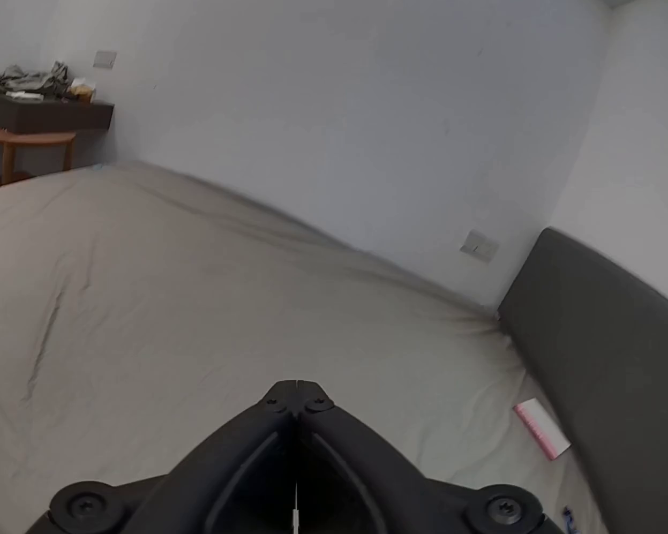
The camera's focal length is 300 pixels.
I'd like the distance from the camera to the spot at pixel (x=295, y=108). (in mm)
Its depth is about 1183 mm.
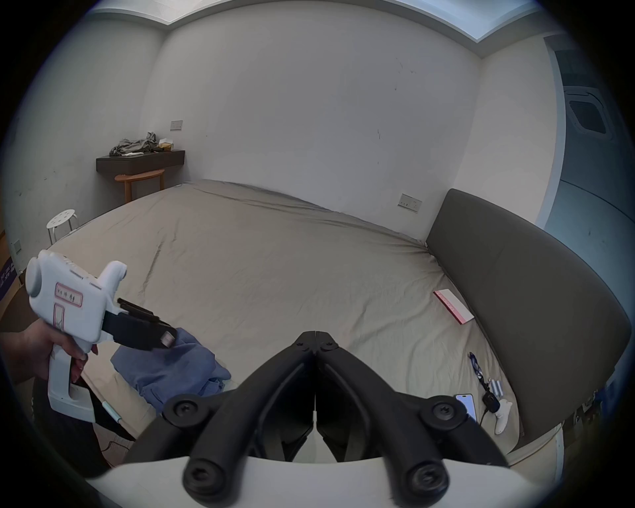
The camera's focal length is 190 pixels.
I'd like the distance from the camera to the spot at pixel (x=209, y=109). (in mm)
Its depth is about 1106 mm.
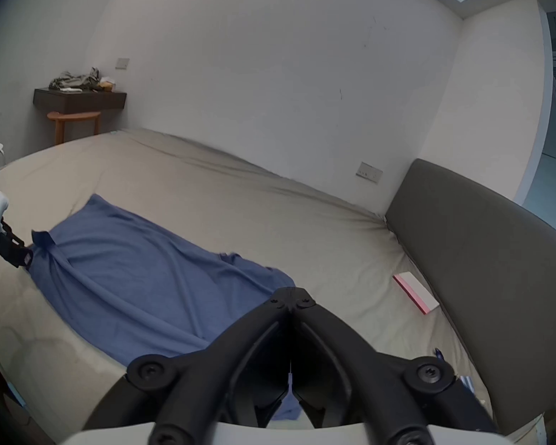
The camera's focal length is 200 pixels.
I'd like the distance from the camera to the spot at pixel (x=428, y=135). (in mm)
Its depth is about 1050 mm.
